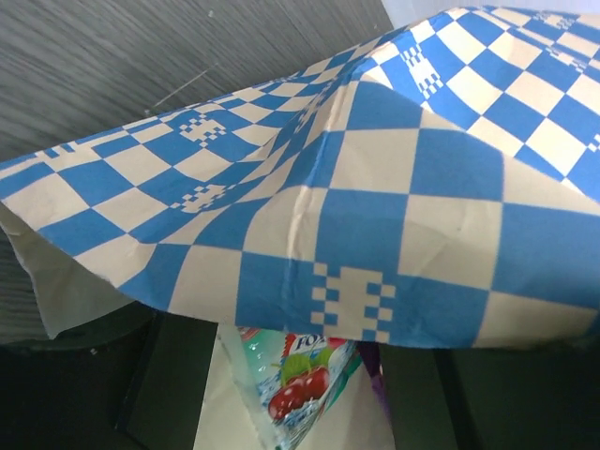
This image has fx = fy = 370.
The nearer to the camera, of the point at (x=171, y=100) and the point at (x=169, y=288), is the point at (x=169, y=288).
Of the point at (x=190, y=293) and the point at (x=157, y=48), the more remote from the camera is the point at (x=157, y=48).
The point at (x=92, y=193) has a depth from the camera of 3.5 inches.
